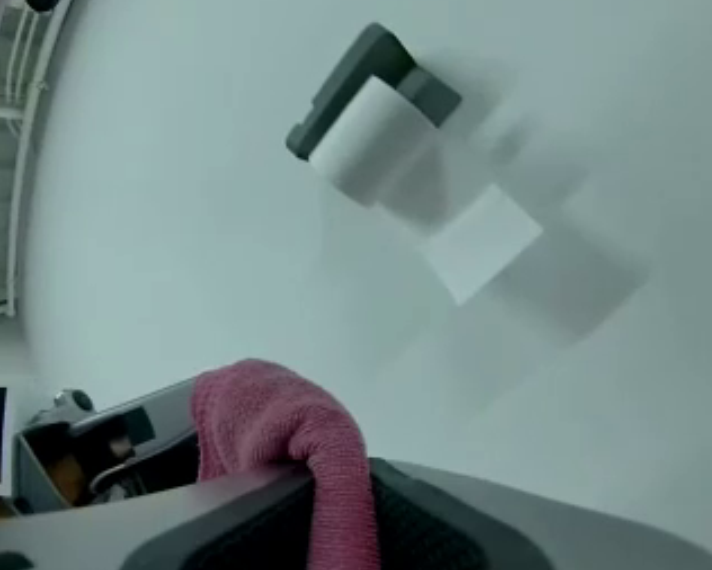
From the viewpoint of this photo, the spot at <589, 505> is 13.2 inches away.
From the spot at <438, 458> to the spot at <316, 330> it is 9.9 inches.
Along the camera's viewing axis, the spot at <316, 330> is 19.8 inches out.
Measured from the camera, the spot at <456, 323> is 15.7 inches away.
